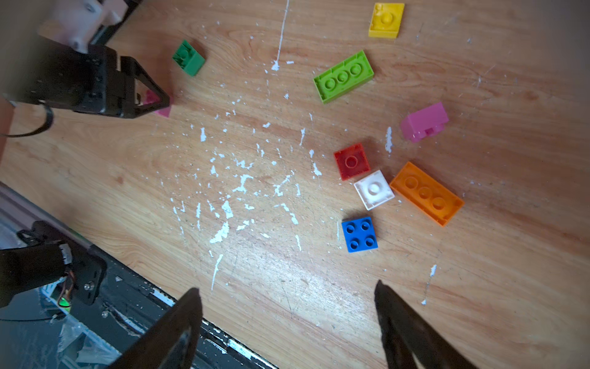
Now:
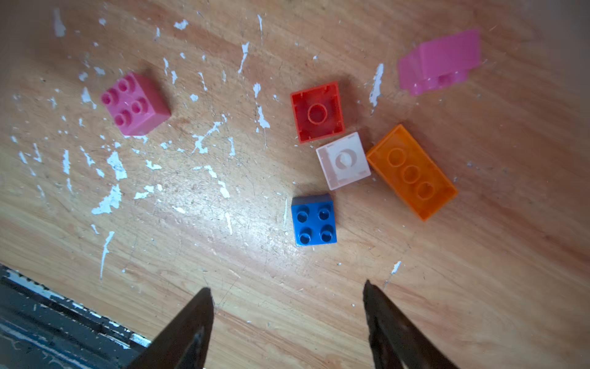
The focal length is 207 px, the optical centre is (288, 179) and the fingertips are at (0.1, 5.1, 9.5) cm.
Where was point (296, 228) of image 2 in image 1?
[347, 240]
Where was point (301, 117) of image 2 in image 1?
[341, 165]
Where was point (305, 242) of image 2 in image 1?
[354, 248]
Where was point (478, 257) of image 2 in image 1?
[506, 257]
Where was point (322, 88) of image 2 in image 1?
[352, 146]
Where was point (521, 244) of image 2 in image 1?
[543, 243]
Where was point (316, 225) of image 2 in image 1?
[361, 235]
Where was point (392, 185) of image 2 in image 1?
[413, 202]
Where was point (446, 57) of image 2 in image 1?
[425, 119]
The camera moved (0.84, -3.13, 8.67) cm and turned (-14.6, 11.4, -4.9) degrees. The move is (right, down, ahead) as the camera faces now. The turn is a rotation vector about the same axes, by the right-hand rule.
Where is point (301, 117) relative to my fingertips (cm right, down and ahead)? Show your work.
Same point in image 1: (341, 165)
Lens distortion: small
With the camera's turn undone = (341, 165) rotated by (14.6, -11.4, 4.9) degrees = (303, 114)
Parallax in y = 114 - 117 = -3 px, too small to triangulate
Estimated depth ~ 14.5 cm
Right of the camera ~ 0.9 cm
Down from the camera ~ -4.0 cm
From the fingertips = (right, down, depth) - fingertips = (0.9, -4.0, 14.5) - (0.1, 5.1, 9.5) = (0.8, -9.1, 5.0) cm
Between the fingers? no
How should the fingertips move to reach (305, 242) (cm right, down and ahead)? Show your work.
Same point in image 1: (354, 248)
Lens distortion: small
With the camera's turn undone = (354, 248) rotated by (14.6, -11.4, 4.9) degrees = (305, 194)
Parallax in y = 194 - 242 = -48 px
Pixels from centre = 194 - 179 = 15 px
Depth = (focal length * move down - pixels from centre * move ahead) / parallax = (207 * (-3.13) - 15 * 8.67) / (-48) = (-647.91 - 130.05) / (-48) = -777.96 / (-48) = 16.2 cm
Right of the camera ~ 1.3 cm
Down from the camera ~ 4.6 cm
From the fingertips = (right, down, depth) - fingertips = (1.3, 4.6, 16.2) - (0.1, 5.1, 9.5) = (1.2, -0.5, 6.7) cm
Between the fingers? no
